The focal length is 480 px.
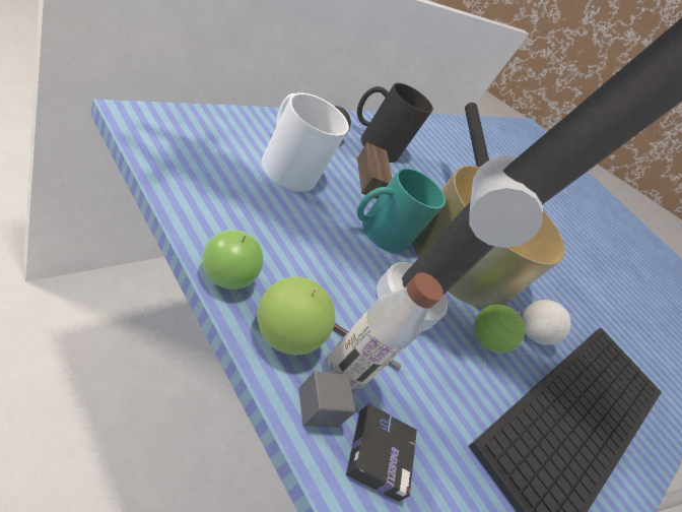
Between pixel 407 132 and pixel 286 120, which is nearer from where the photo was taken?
pixel 286 120

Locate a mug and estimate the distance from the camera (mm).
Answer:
(301,142), 645 mm

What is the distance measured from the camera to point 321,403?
0.443m

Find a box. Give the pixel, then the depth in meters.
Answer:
[383,453], 0.463 meters

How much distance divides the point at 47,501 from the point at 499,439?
2.686ft

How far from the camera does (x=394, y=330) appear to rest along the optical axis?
0.436 meters

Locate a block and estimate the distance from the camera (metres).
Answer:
(373,169), 0.778 metres

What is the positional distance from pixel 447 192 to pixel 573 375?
320 mm

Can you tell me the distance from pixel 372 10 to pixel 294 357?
851mm

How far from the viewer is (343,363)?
19.12 inches

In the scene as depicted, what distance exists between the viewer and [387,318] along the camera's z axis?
437 mm

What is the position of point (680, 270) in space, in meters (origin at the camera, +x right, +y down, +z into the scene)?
(0.860, 0.038, 1.257)

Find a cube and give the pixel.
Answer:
(326, 399)

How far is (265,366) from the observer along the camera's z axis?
1.596 feet

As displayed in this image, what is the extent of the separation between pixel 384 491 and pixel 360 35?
0.964m

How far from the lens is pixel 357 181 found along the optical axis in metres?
0.802

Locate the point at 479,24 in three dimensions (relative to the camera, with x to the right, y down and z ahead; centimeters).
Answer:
(37.5, -62.7, 132.0)

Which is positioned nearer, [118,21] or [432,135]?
[118,21]

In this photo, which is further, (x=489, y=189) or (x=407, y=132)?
(x=407, y=132)

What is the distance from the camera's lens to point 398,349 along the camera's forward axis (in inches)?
17.88

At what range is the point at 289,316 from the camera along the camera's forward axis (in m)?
0.460
